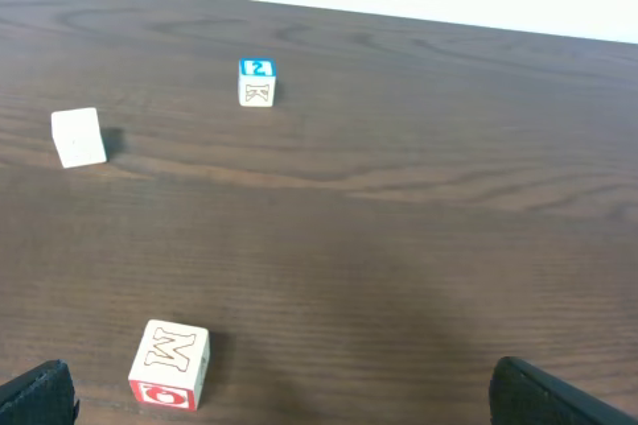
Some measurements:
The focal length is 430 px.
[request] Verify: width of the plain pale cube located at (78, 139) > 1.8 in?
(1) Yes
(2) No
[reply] 2
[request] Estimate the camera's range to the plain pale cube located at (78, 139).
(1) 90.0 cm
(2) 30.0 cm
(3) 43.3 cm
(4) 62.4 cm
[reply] 2
